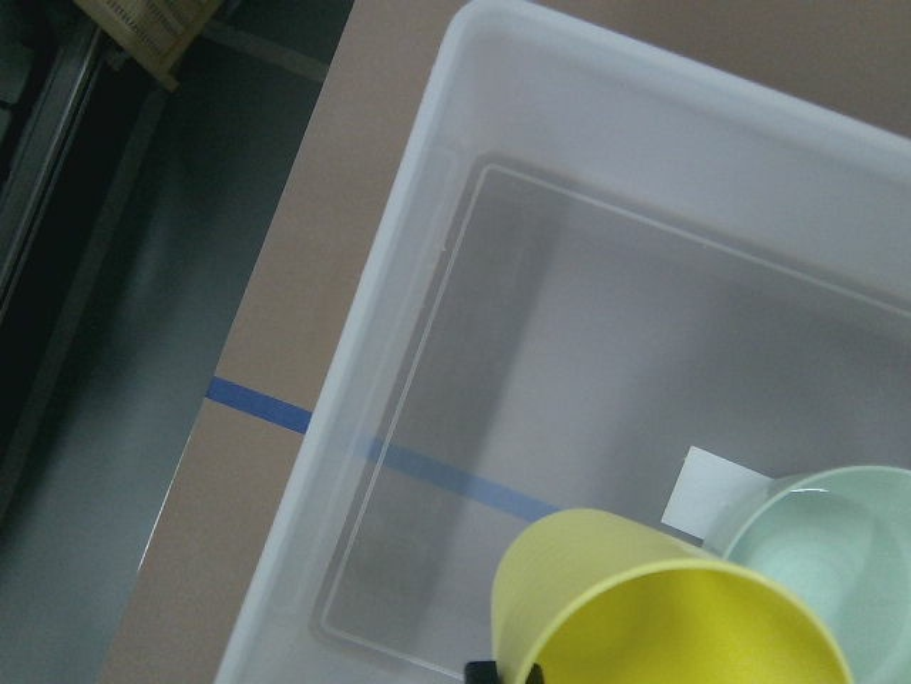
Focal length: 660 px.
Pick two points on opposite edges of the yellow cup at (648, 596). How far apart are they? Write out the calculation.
Physical span ≈ 8.3 cm
Edges: (493, 596), (793, 596)
Span in the image = 793 - 493 = 300 px
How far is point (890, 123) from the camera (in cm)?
28.3
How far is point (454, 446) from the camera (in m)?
0.279
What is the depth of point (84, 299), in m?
1.053
